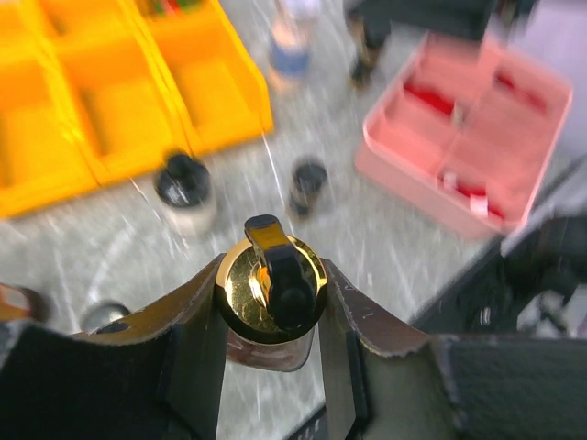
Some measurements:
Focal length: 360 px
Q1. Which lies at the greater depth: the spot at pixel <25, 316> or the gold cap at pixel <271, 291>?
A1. It's the spot at pixel <25, 316>.

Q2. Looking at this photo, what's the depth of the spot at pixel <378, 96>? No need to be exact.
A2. Maybe 0.60 m.

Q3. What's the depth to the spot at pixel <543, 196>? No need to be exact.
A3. Maybe 0.57 m.

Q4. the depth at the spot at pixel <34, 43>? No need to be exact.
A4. 0.44 m or so.

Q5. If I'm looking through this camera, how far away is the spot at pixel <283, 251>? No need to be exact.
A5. About 0.10 m from the camera.

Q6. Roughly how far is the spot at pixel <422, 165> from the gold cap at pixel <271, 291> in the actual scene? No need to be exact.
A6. Around 0.47 m.

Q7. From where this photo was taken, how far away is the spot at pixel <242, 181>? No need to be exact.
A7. The depth is 0.50 m.

